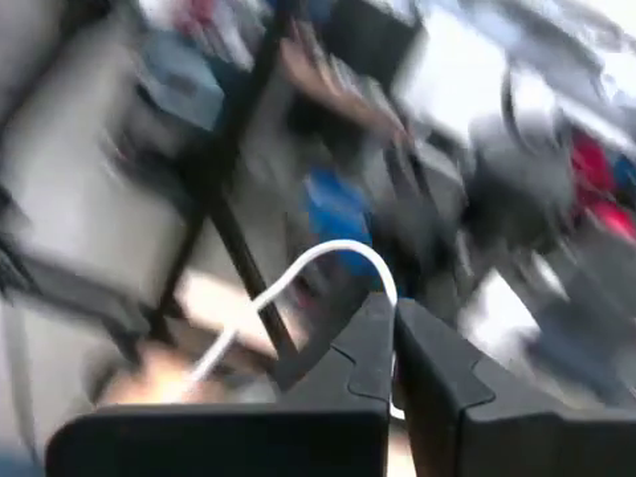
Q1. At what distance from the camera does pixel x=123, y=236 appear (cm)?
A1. 206.8 centimetres

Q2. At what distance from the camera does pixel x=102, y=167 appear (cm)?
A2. 251.2 centimetres

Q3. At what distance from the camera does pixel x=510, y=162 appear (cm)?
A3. 24.9 centimetres

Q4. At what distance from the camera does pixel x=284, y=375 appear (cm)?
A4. 23.5 centimetres

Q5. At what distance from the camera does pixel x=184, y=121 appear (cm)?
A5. 238.7 centimetres

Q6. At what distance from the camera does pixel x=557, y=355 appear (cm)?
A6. 184.8 centimetres

